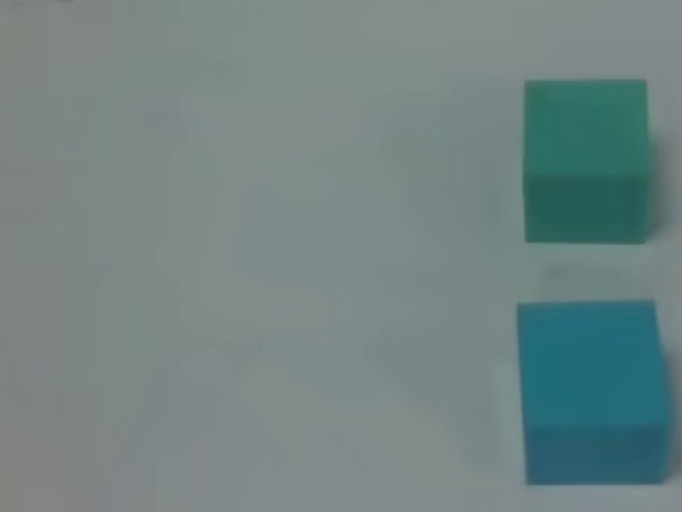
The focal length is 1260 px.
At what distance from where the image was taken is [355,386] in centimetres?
40.6

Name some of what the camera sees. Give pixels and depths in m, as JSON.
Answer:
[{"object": "loose teal-green cube", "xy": [589, 160], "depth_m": 0.405}, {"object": "loose sky-blue cube", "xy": [593, 392], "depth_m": 0.355}]

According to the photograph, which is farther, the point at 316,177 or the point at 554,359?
the point at 316,177

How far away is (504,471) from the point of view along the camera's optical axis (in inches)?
15.09

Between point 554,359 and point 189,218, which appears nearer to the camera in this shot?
point 554,359

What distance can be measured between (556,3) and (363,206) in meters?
0.124

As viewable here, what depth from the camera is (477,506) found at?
1.239 feet

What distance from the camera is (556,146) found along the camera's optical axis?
1.343ft

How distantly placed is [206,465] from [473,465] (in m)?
0.082

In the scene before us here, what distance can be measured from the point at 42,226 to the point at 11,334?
46 millimetres

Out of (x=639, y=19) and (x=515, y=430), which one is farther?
(x=639, y=19)

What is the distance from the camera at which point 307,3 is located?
1.688ft

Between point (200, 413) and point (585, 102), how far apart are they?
162 millimetres

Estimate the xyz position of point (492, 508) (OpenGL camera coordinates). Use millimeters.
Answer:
(44, -74, -377)

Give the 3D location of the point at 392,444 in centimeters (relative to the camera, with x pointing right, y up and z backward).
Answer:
(1.6, -5.8, -39.3)

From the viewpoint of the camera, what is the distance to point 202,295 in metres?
0.434

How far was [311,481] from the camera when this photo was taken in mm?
388

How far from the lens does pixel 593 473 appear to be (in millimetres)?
372
